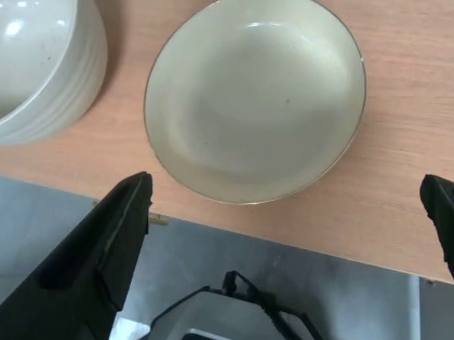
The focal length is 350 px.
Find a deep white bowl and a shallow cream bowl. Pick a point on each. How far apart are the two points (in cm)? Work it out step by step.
Deep white bowl: pixel (4, 65), depth ≈ 29.6 cm
Shallow cream bowl: pixel (255, 99), depth ≈ 26.3 cm
Gap in the image plane ≈ 21.7 cm
Depth gap = 29.6 - 26.3 = 3.3 cm
Distance = sqrt(gap in the image plane^2 + depth gap^2) = sqrt(21.7^2 + 3.3^2) = 21.9 cm
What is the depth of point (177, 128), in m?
0.261
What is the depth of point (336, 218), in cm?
24.4
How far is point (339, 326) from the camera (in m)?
0.975
